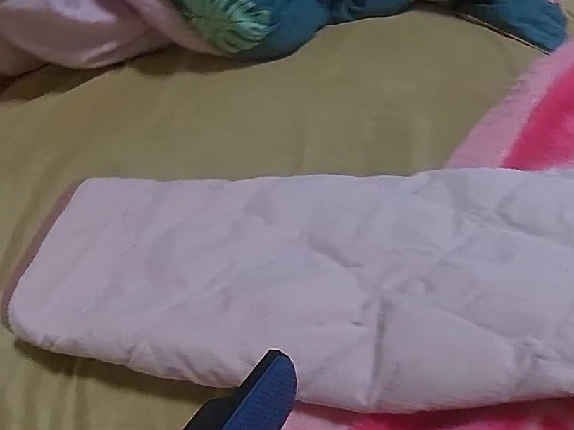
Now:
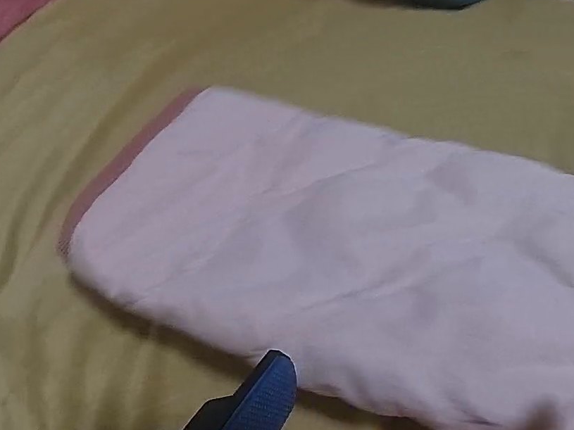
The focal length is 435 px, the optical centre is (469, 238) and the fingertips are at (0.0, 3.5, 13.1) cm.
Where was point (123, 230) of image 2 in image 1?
[41, 296]
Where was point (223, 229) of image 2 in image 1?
[103, 280]
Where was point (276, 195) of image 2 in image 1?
[137, 249]
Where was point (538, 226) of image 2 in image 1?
[325, 225]
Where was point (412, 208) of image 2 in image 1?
[228, 234]
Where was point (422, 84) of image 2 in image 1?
[252, 132]
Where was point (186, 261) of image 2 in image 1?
[82, 307]
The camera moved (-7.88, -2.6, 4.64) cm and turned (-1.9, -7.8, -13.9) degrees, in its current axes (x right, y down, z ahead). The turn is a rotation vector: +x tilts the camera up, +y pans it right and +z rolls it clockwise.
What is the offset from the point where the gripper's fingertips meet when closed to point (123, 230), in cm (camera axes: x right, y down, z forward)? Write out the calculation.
Same point in image 1: (41, 296)
Lens distortion: too large to triangulate
Depth ≈ 14.6 cm
Right of the camera ≈ -15.2 cm
Down from the camera ≈ -0.3 cm
Offset = (right, down, depth) − fingertips = (-15.2, -0.3, 14.6) − (0.0, 3.5, 13.1) = (-15.2, -3.8, 1.5) cm
Between the fingers? no
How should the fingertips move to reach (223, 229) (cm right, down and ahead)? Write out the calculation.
Same point in image 1: (103, 280)
Lens distortion: too large to triangulate
Depth ≈ 16.4 cm
Right of the camera ≈ -10.5 cm
Down from the camera ≈ -0.4 cm
Offset = (right, down, depth) − fingertips = (-10.5, -0.4, 16.4) − (0.0, 3.5, 13.1) = (-10.5, -3.9, 3.3) cm
Between the fingers? no
